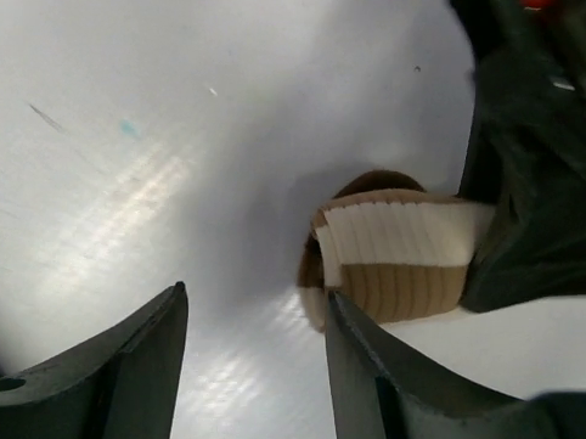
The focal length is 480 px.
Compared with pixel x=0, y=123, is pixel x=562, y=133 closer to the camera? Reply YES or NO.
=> YES
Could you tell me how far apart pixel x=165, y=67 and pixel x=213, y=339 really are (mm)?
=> 122 millimetres
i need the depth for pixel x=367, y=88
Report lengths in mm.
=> 215 millimetres
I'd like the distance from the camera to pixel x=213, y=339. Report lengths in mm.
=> 217 millimetres
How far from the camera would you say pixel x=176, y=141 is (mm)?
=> 206 millimetres
